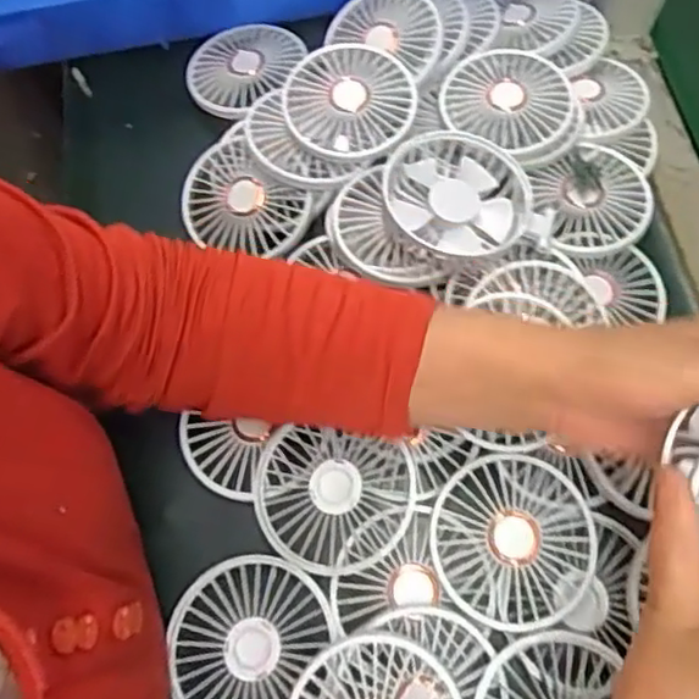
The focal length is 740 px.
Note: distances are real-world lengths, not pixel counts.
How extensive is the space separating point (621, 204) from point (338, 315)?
219 mm

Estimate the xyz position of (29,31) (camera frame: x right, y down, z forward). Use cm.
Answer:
(-22.0, -22.1, 49.9)

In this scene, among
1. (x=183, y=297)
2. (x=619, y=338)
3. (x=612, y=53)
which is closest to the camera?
(x=619, y=338)

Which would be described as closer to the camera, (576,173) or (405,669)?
(405,669)

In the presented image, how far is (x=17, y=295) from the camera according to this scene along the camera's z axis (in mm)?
298

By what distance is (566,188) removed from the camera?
461 mm

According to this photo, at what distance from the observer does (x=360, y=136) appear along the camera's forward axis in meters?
0.47

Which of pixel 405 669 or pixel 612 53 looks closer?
pixel 405 669

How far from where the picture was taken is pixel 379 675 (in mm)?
402

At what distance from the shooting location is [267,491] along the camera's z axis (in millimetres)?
441

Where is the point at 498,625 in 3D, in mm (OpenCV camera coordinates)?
(78, 139, 403)

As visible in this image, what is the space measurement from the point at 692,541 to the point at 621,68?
360mm

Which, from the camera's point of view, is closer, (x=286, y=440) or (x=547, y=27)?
(x=286, y=440)

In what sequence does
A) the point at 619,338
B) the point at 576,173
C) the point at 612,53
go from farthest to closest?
the point at 612,53, the point at 576,173, the point at 619,338

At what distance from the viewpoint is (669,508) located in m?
0.31

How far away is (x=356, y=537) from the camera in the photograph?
43.3 centimetres

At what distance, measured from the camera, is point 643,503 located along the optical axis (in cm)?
41.7

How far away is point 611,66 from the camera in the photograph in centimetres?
51.9

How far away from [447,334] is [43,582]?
19.1cm

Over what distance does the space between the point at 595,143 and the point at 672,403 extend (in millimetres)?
242

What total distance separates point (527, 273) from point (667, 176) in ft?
0.48

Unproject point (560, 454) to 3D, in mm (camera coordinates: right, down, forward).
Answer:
(124, 59, 436)

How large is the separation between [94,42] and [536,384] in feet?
1.38
